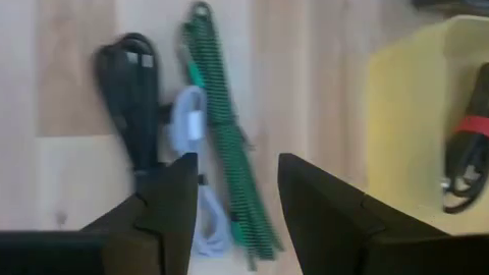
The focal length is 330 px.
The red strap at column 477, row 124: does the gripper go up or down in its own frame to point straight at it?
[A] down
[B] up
A
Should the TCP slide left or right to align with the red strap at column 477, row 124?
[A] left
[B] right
B
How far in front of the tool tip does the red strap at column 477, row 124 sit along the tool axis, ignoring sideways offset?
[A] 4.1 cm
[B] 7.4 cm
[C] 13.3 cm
C
